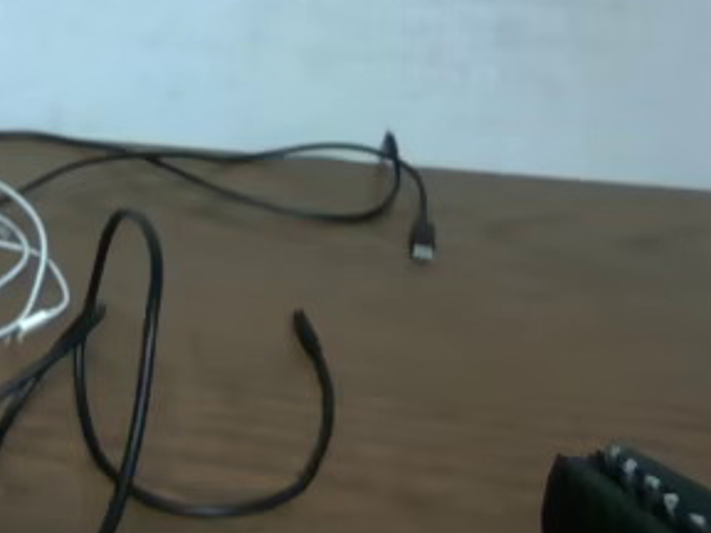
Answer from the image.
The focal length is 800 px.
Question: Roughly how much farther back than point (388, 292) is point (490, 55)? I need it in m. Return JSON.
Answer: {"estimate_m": 0.14}

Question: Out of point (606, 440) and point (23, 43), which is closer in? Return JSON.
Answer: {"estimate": "point (606, 440)"}

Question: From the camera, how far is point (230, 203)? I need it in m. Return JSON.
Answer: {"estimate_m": 0.55}

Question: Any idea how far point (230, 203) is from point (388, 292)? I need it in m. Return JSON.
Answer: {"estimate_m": 0.13}

